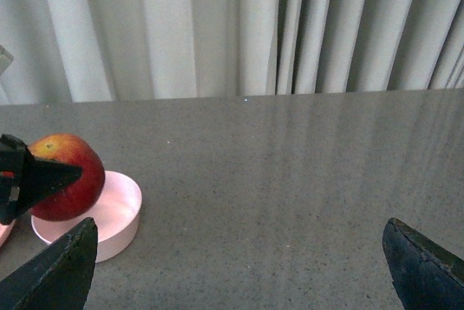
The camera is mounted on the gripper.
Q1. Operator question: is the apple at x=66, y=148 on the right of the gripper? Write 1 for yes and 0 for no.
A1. 0

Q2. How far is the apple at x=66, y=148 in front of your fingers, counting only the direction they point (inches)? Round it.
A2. 8 inches.

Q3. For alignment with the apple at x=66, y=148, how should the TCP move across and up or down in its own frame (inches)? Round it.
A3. 6 inches left, 4 inches down.

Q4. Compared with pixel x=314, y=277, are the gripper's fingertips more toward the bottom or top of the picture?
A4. Top.

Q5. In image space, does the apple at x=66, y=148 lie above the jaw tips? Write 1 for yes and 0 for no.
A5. 1.

